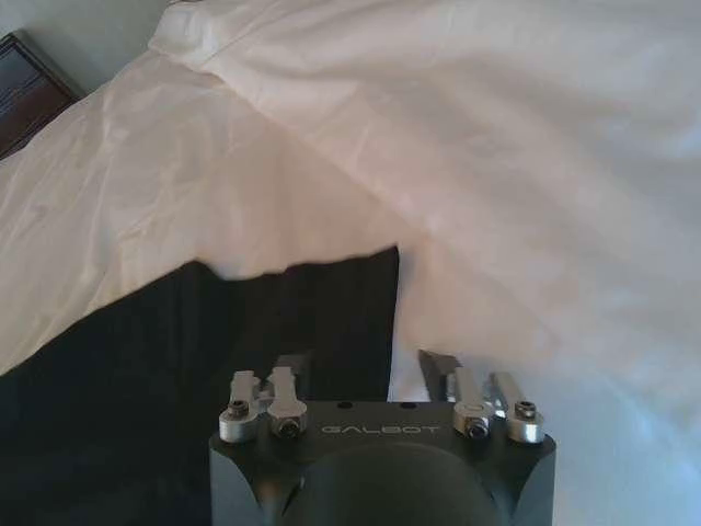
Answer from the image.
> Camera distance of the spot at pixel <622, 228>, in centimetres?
Roughly 17.3 cm
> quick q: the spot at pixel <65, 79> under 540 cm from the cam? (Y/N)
Y
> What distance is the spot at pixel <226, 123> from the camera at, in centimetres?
Roughly 60.0 cm
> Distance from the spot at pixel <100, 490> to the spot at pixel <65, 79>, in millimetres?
Roughly 3222 mm
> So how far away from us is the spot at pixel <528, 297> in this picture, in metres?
Roughly 0.186 m
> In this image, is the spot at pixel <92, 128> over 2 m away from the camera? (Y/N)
N
